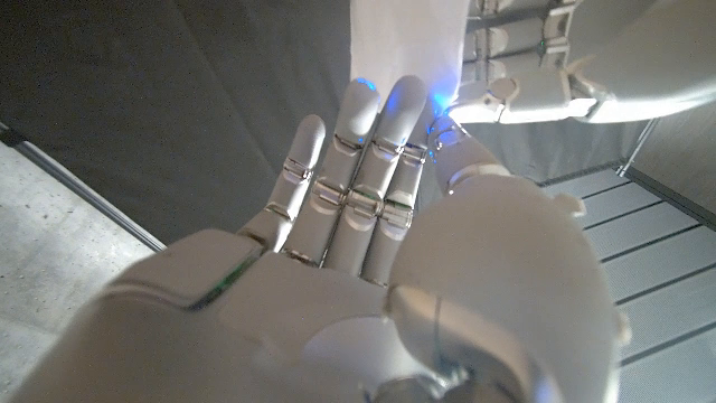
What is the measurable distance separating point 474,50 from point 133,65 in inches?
21.90

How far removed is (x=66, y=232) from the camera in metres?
0.582

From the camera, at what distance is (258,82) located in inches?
19.08

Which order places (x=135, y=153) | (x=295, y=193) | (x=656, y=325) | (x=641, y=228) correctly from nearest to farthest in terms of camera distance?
1. (x=295, y=193)
2. (x=135, y=153)
3. (x=656, y=325)
4. (x=641, y=228)

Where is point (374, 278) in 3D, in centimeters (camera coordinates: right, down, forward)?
(0.5, 2.8, 10.9)

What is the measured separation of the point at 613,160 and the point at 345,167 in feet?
3.805

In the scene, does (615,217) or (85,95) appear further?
(615,217)

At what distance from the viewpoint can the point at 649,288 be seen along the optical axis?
132.3 centimetres

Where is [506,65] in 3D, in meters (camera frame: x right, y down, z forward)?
(0.095, -0.088, 0.164)

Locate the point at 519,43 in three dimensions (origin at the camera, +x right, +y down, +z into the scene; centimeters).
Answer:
(10.2, -10.0, 16.2)

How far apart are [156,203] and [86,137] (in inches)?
6.89

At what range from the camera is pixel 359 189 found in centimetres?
11.1

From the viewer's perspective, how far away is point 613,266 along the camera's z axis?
1410 millimetres

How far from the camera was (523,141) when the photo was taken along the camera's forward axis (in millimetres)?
730

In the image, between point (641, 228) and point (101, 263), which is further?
point (641, 228)

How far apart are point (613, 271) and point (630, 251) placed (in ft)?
0.581

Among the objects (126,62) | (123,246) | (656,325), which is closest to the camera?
(126,62)

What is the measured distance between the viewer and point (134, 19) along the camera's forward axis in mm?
392

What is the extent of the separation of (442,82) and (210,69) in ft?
1.608

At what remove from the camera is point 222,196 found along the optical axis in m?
0.639

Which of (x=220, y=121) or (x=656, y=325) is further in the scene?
(x=656, y=325)

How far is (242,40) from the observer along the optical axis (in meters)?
0.438

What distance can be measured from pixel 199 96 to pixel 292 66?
0.187 m
